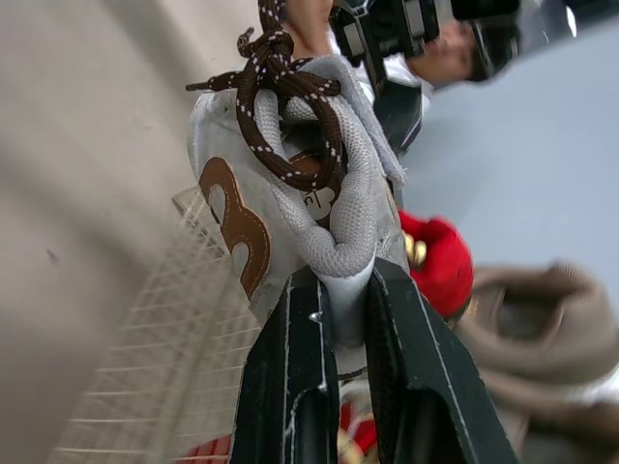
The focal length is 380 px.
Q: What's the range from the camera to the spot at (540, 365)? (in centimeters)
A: about 23.2 centimeters
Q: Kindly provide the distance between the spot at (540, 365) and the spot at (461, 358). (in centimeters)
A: about 21.5 centimeters
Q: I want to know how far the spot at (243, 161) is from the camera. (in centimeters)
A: about 10.8 centimeters
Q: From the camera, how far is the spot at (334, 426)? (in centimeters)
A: about 6.1 centimeters
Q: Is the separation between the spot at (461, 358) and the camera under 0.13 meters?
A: yes
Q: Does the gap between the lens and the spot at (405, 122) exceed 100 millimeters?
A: yes
